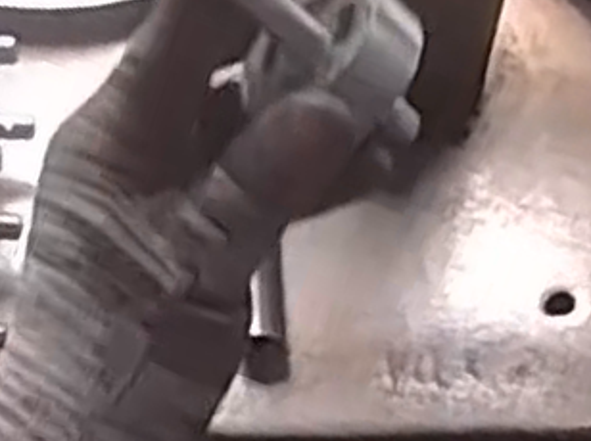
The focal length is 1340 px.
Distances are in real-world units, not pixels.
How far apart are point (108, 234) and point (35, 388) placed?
0.047m

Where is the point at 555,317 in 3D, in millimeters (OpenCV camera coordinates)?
(118, 44, 606)

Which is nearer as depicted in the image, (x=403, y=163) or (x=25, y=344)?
(x=25, y=344)

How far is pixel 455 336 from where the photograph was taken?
0.603 m

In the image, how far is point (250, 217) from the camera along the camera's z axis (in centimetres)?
36.5

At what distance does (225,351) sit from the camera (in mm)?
385

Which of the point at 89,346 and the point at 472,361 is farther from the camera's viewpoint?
the point at 472,361

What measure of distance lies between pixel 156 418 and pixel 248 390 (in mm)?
217

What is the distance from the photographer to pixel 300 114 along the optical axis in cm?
36.2

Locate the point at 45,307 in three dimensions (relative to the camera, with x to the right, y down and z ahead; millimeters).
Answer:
(-68, 24, 365)

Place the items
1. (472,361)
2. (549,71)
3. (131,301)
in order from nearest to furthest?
1. (131,301)
2. (472,361)
3. (549,71)

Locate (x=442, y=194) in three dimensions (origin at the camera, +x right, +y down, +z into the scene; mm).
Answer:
(70, -12, 644)

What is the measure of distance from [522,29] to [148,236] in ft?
1.236

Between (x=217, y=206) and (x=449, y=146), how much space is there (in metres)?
0.309

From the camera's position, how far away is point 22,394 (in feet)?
1.197

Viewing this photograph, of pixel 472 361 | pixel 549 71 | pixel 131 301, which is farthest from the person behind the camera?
pixel 549 71

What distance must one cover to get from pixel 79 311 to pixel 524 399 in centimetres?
28.2

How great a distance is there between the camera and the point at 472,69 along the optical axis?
0.654m

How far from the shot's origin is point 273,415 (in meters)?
0.574

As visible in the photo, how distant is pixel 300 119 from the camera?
362 millimetres

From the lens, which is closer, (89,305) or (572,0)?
(89,305)

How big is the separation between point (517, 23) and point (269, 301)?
0.210 m

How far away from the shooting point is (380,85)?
1.231 feet
